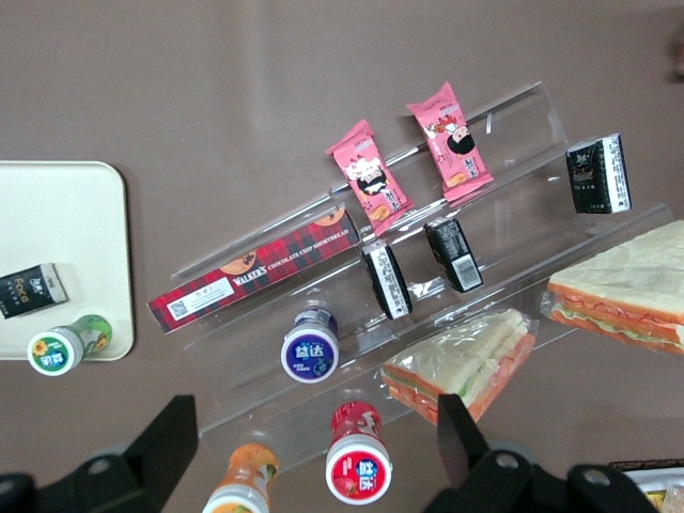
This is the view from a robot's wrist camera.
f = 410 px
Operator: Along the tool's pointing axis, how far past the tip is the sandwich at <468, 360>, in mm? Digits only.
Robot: 178
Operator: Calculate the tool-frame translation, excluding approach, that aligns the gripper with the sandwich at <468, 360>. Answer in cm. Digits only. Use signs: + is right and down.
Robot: 10.9, 5.5
